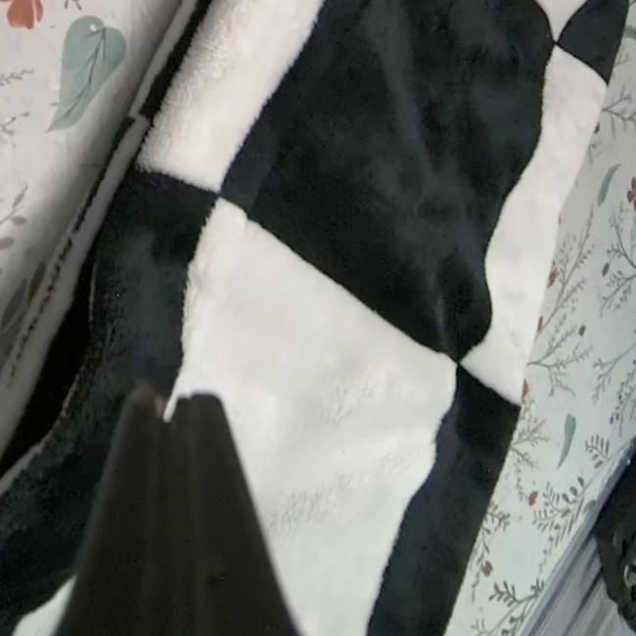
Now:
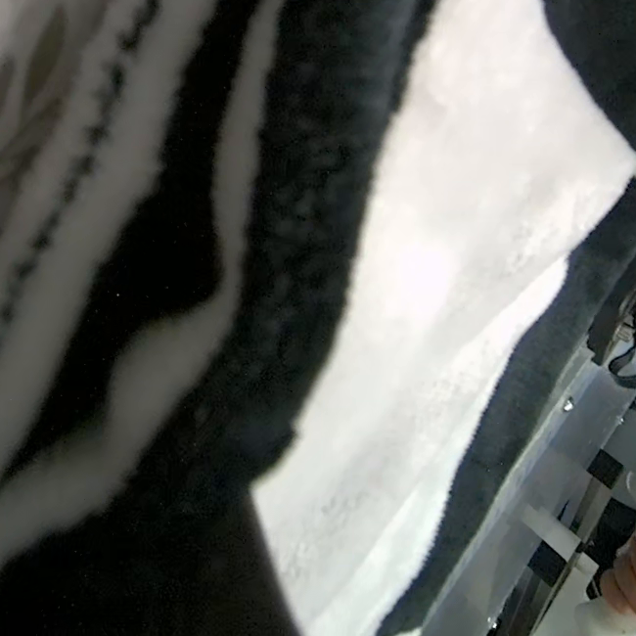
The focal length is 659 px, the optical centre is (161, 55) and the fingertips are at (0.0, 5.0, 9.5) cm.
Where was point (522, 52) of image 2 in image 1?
[283, 270]
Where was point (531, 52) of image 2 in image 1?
[293, 271]
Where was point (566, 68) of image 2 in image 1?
[329, 282]
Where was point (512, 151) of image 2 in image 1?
[306, 333]
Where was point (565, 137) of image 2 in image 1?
[355, 329]
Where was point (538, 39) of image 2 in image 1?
[294, 264]
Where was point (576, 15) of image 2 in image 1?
[320, 252]
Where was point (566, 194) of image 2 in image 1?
[374, 370]
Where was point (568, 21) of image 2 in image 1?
[315, 255]
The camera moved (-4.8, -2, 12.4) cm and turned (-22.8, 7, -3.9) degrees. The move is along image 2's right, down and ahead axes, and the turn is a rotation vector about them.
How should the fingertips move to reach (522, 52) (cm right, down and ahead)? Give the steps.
Match in image 1: (283, 270)
Lens distortion: small
Corrected for the turn = (283, 270) rotated by (22.8, -7, 3.9) degrees = (191, 4)
Disparity in x = 191 - 522 = -331 px
Pixels from centre = 191 - 161 = 30 px
Depth = (focal length · move right - pixels from centre · move ahead) / disparity = (659 · (-4.8) - 30 · 12.4) / (-331) = (-3163.2 - 372) / (-331) = -3535.2 / (-331) = 10.7 cm
Right of the camera = (x - centre x) · depth / focal length = (522 - 161) · 10.7 / 659 = 5.9 cm
Down from the camera = (y - centre y) · depth / focal length = (52 - 55) · 10.7 / 659 = 0.0 cm
From the fingertips = (right, down, depth) - fingertips = (5.9, 0.0, 10.7) - (0.0, 5.0, 9.5) = (5.9, -5.0, 1.2) cm
Would the fingertips close on that exact spot? no
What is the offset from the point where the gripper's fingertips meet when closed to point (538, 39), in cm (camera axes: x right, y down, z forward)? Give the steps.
Match in image 1: (294, 264)
Lens distortion: small
Corrected for the turn = (294, 264) rotated by (22.8, -7, 3.9) degrees = (202, -1)
Disparity in x = 202 - 538 = -336 px
Pixels from centre = 202 - 161 = 41 px
Depth = (focal length · move right - pixels from centre · move ahead) / disparity = (659 · (-4.8) - 41 · 12.4) / (-336) = (-3163.2 - 508.4) / (-336) = -3671.6 / (-336) = 10.9 cm
Right of the camera = (x - centre x) · depth / focal length = (538 - 161) · 10.9 / 659 = 6.2 cm
Down from the camera = (y - centre y) · depth / focal length = (39 - 55) · 10.9 / 659 = -0.3 cm
From the fingertips = (right, down, depth) - fingertips = (6.2, -0.3, 10.9) - (0.0, 5.0, 9.5) = (6.2, -5.3, 1.4) cm
Would the fingertips close on that exact spot? no
